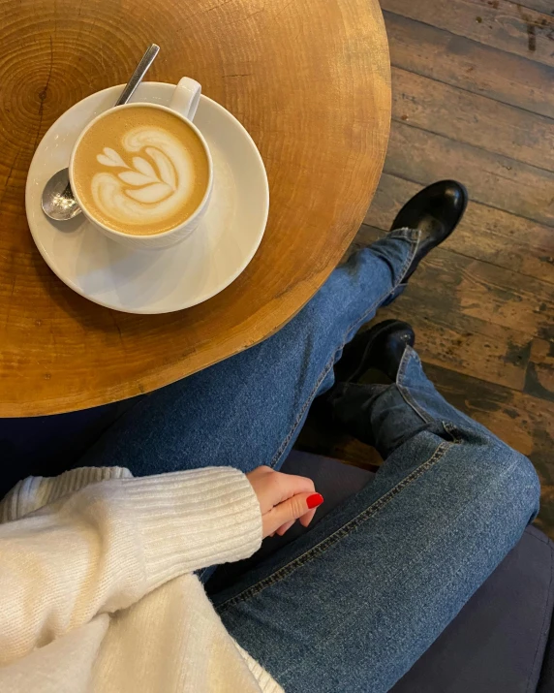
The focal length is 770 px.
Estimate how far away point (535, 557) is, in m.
0.717
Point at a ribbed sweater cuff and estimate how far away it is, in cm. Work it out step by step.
Location: (194, 519)
Edge pixels: (137, 526), (260, 512)
Apparent size = √((260 - 137)² + (526 - 512)²) = 124 px
Real size ≈ 9.3 cm
Depth = focal length · real size / apparent size = 770 · 9.3 / 124 = 57.8 cm
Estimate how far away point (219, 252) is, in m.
0.540
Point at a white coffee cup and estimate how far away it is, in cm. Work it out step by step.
Location: (183, 230)
Edge pixels: (133, 247), (185, 77)
Apparent size = √((185 - 133)² + (247 - 77)²) = 178 px
Real size ≈ 11.8 cm
Depth = focal length · real size / apparent size = 770 · 11.8 / 178 = 51.0 cm
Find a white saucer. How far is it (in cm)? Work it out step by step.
Location: (155, 267)
Edge pixels: (33, 234), (267, 203)
Apparent size = √((267 - 33)² + (234 - 203)²) = 236 px
Real size ≈ 16.4 cm
Depth = focal length · real size / apparent size = 770 · 16.4 / 236 = 53.5 cm
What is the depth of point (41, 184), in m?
0.530
